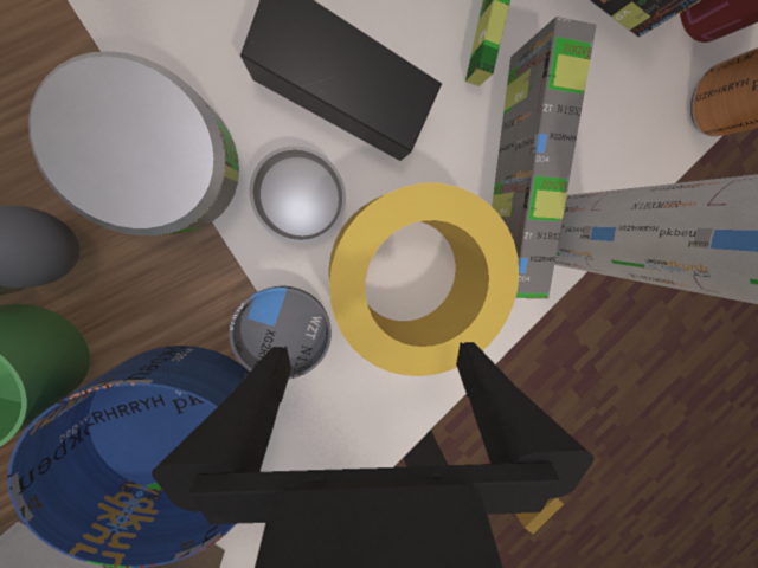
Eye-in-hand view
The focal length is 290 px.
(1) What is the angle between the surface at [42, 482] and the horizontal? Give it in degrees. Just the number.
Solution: 88
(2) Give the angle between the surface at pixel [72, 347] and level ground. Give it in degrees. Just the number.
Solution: 84
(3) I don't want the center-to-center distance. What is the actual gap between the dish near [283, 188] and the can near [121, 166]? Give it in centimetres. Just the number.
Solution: 0.8
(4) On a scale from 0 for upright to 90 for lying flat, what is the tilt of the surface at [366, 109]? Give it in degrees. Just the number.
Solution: 90
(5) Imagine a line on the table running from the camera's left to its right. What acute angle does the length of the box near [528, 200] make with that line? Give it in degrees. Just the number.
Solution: 87
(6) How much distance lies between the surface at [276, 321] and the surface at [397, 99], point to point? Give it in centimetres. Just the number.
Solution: 15.8
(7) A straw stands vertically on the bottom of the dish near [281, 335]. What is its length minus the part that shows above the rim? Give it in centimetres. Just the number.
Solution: 1.2
